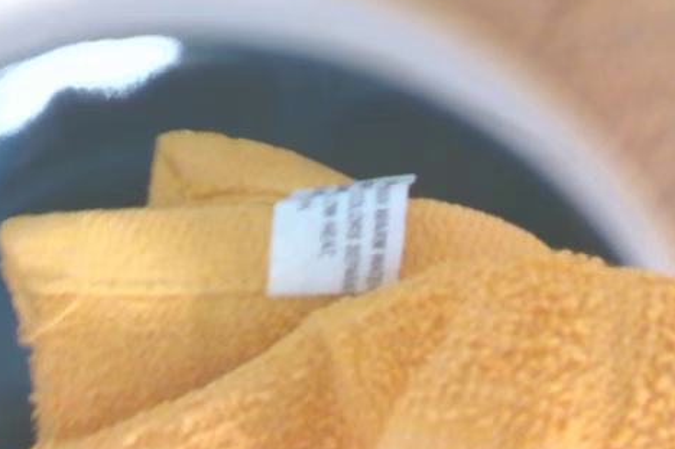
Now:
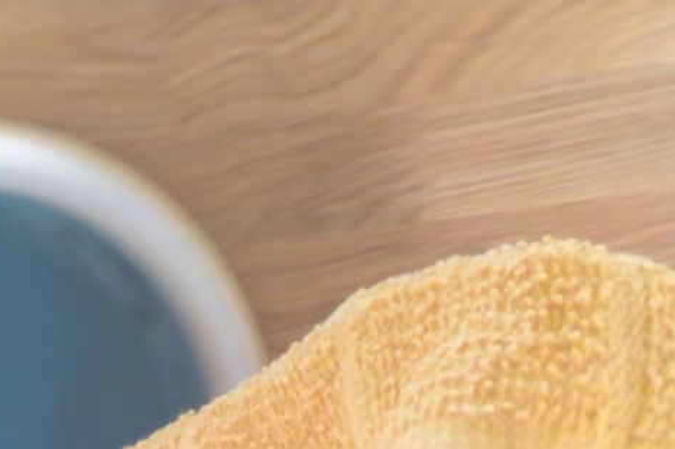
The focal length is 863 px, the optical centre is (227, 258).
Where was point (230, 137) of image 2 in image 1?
[636, 47]
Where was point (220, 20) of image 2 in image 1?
out of view
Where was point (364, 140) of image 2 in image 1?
out of view
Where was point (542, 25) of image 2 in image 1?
out of view
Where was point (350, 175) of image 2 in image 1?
out of view
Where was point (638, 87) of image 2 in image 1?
out of view
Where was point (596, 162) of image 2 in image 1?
out of view
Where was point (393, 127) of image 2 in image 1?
out of view
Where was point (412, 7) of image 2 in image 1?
out of view
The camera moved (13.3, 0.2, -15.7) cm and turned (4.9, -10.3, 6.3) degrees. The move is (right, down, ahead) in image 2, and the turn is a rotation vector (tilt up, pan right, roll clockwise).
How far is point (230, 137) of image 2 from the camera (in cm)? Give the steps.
In image 1: (636, 47)
Lens distortion: small
Without the rotation = (636, 47) rotated by (-4.9, 10.3, -6.3) degrees = (809, 50)
Shift in x = 809 − 230 = 579 px
Pixels from centre = 809 − 227 = 582 px
Depth = (focal length × move right − pixels from centre × move ahead) ÷ shift = (863 × 13.3 − 582 × (-15.7)) ÷ 579 = (11477.9 − (-9137.4)) ÷ 579 = 20615.3 ÷ 579 = 35.6 cm
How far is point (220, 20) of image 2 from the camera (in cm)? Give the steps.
In image 1: out of view, so can't triangulate
Depth by eye ≈ 36.1 cm
